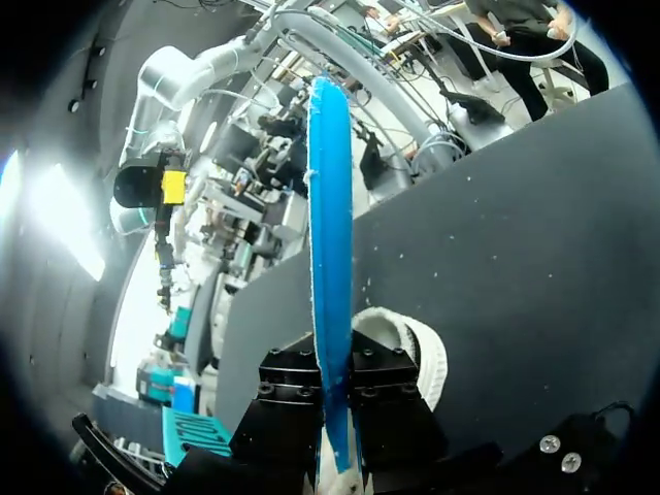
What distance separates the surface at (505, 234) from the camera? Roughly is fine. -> 130 mm
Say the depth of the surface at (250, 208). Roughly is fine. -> 2094 mm
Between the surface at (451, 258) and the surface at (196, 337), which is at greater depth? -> the surface at (196, 337)
